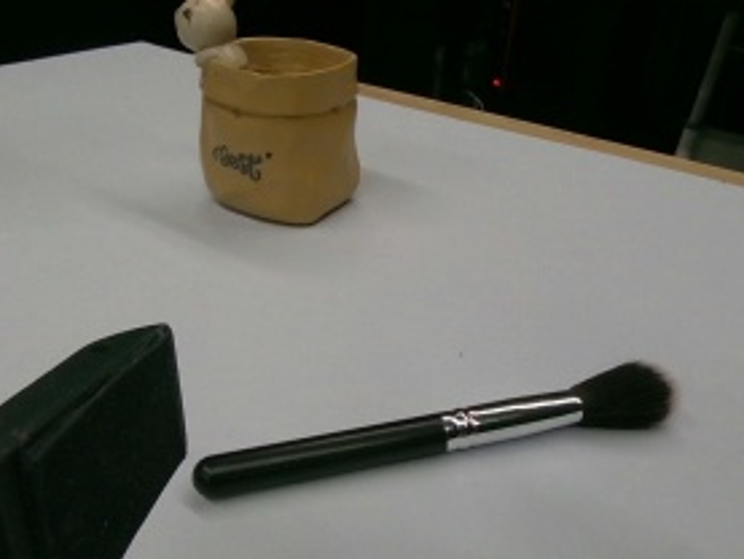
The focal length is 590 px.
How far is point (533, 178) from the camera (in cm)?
37.7
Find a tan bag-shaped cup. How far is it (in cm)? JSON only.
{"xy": [280, 103], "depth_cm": 26.7}
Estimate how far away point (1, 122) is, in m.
0.411
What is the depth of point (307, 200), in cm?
29.7
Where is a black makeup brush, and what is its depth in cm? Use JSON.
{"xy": [621, 399], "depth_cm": 18.8}
